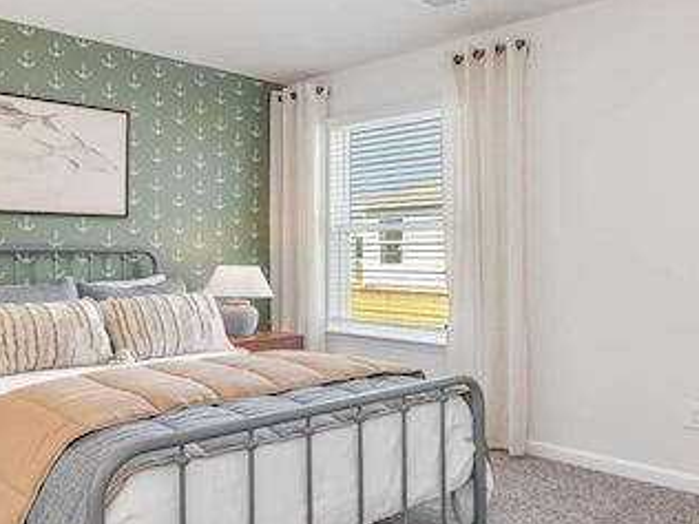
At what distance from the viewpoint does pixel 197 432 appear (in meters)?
1.77

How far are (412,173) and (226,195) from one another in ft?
4.08

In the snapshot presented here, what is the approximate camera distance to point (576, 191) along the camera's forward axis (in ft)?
12.8

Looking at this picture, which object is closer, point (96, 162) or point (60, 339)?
point (60, 339)

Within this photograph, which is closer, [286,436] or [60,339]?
[286,436]

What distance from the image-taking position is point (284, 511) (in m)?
2.07

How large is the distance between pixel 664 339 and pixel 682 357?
0.35ft

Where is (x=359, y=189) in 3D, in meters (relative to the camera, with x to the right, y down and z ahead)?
(0.04, -0.49, 4.83)

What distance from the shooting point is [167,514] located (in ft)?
5.74

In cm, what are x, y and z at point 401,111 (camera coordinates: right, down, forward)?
(30, -94, 455)

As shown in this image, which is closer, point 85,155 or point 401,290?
point 85,155

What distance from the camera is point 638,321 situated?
3.72m

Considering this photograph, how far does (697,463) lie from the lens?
3.55 m

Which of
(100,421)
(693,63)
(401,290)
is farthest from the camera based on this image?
(401,290)

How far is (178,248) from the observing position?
175 inches

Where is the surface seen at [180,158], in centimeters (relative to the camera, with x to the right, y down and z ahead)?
(-111, -68, 446)

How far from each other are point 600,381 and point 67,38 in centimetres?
340

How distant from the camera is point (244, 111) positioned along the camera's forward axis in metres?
4.89

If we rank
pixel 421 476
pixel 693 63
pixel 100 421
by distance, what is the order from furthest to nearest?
1. pixel 693 63
2. pixel 421 476
3. pixel 100 421

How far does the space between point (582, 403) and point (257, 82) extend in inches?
116

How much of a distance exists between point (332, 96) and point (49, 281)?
2.32 meters

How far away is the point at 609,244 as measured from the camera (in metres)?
3.80

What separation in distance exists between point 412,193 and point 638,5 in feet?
5.03
